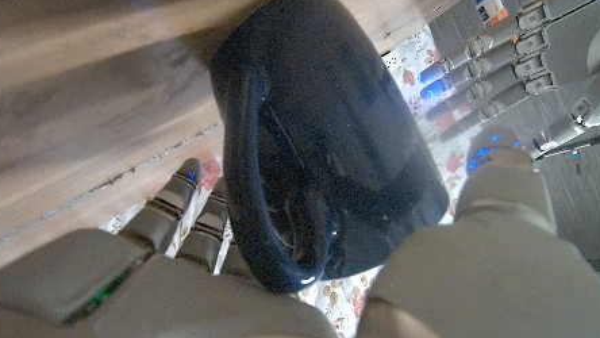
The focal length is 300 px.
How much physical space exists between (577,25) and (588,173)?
1.610 m

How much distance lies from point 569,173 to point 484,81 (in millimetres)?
1605

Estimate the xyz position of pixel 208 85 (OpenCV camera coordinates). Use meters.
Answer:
(-0.051, -0.041, 0.166)

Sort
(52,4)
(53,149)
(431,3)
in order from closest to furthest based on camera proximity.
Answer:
(52,4), (53,149), (431,3)

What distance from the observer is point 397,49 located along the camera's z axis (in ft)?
2.794

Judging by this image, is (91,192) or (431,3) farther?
(431,3)

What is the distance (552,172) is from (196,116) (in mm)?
1900

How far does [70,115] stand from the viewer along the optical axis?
9.9 cm

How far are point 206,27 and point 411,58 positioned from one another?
0.872m

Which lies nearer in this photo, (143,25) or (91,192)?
(143,25)

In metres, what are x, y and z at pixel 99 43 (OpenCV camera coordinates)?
(-0.053, -0.030, 0.078)

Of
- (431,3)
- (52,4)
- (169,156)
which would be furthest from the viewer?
(431,3)

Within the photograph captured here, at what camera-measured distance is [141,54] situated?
0.095 m

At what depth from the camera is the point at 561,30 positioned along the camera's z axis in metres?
0.327

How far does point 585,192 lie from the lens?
157.4cm

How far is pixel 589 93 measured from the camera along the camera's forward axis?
0.332m

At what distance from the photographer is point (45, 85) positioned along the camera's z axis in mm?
77

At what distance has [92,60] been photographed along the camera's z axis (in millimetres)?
81

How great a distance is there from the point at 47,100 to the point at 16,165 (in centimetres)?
4.3

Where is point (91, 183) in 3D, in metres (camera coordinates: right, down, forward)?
(-0.141, 0.009, 0.189)

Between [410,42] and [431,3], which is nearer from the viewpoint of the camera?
[431,3]

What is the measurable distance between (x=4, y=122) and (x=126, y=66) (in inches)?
1.45

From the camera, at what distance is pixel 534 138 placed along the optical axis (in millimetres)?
365
